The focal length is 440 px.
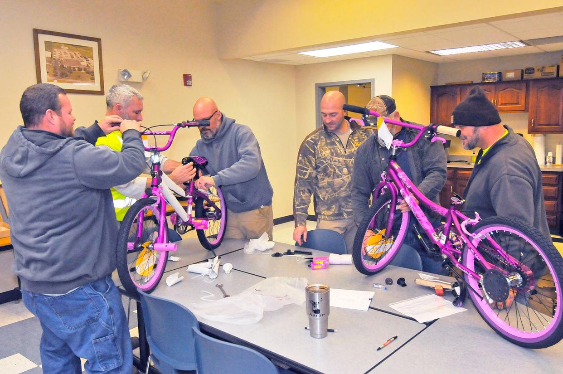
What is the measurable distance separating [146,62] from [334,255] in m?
3.63

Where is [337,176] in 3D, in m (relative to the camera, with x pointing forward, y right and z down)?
(3.13, 0.40, -0.07)

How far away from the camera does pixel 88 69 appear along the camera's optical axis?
4523 millimetres

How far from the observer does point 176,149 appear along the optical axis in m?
5.49

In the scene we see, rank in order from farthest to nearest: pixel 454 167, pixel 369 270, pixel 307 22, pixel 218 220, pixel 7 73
pixel 454 167
pixel 307 22
pixel 7 73
pixel 218 220
pixel 369 270

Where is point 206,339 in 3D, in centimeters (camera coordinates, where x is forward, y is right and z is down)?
(153, -26, 53)

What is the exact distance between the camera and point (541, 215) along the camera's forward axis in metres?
2.04

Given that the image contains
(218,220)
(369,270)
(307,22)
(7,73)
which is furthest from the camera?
(307,22)

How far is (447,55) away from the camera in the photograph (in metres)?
6.42

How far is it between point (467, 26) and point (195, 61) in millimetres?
3179

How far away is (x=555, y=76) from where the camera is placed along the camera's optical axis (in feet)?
20.2

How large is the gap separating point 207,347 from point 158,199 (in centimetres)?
108

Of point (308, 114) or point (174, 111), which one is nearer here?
point (174, 111)

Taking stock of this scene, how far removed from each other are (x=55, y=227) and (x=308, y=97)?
548cm

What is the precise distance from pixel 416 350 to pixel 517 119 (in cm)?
637

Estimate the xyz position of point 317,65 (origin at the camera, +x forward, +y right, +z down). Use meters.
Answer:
(6.71, 0.55, -1.85)

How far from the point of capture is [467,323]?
176 centimetres

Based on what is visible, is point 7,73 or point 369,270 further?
point 7,73

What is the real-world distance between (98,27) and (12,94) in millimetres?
1125

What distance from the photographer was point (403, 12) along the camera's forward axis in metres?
4.05

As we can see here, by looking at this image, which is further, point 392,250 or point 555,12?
point 555,12

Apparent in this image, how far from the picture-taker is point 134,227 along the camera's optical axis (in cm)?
229

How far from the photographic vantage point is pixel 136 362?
2.84 m
